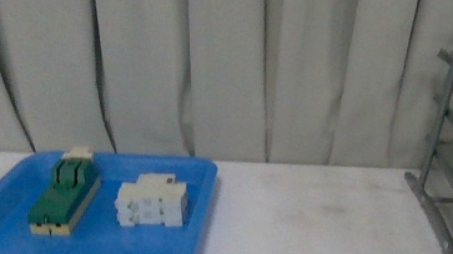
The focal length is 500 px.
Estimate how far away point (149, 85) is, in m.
0.658
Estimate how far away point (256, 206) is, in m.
0.626
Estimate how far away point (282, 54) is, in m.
0.613
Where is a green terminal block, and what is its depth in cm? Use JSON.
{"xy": [55, 216], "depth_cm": 55.3}
